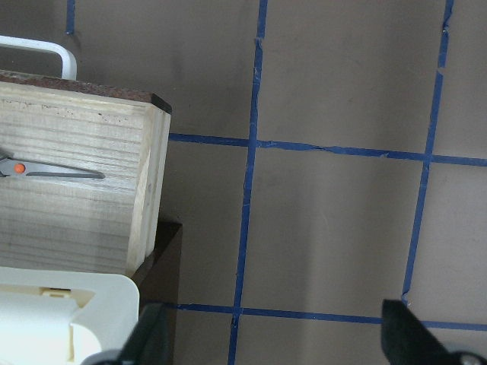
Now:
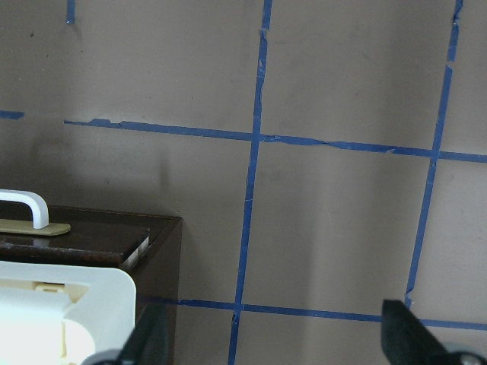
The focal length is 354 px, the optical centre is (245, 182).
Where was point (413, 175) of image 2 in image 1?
[407, 178]
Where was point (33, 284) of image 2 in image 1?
[40, 289]
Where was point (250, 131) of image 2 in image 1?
[247, 137]
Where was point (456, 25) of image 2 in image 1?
[445, 32]
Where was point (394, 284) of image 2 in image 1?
[390, 285]
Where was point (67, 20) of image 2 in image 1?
[67, 30]
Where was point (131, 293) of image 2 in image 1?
[134, 298]
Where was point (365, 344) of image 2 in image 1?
[363, 346]
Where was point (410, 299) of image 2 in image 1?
[406, 301]
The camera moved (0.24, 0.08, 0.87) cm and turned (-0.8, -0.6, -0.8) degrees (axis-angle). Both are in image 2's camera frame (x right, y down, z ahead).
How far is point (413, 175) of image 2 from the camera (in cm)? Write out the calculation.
In image 1: (407, 178)
Lens distortion: small
Without the rotation = (407, 178) rotated by (0.8, 0.6, 0.8) degrees = (412, 175)
Shift in x = 412 - 413 = -1 px, too small to triangulate
Depth by eye ≈ 47.0 cm
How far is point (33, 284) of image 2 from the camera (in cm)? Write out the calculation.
In image 1: (40, 289)
Lens distortion: small
Without the rotation = (40, 289) rotated by (0.8, 0.6, 0.8) degrees = (44, 280)
Shift in x = 44 - 33 = 11 px
Pixels from centre = 44 - 245 = -201 px
Depth = (focal length · move right - pixels from centre · move ahead) / shift = (354 · 0.24 - (-201) · 0.87) / 11 = (84.96 - (-174.87)) / 11 = 259.83 / 11 = 23.6 cm
